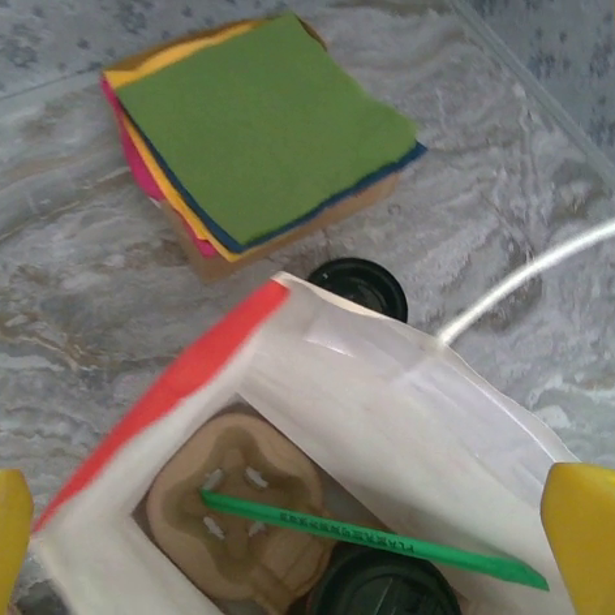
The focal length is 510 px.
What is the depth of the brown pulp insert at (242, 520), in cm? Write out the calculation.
Real size ≈ 10.9 cm
Edge pixels: (187, 576), (306, 457)
Size in the image = sqrt((306 - 187)^2 + (576 - 457)^2) = 168 px
Depth = focal length * real size / size in the image = 510 * 10.9 / 168 = 33.1 cm
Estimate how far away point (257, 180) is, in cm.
42.6
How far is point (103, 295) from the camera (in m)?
0.436
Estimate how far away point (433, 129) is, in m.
0.543
